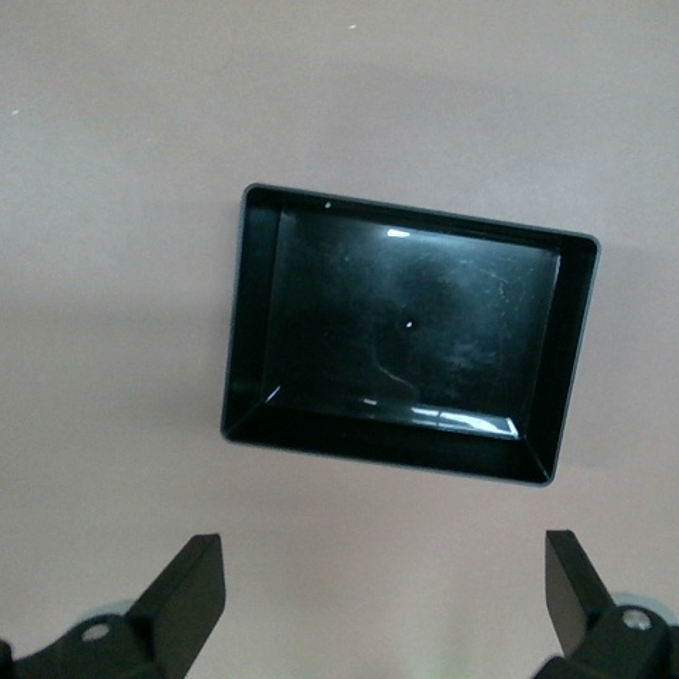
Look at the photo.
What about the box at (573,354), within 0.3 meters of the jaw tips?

Nope.

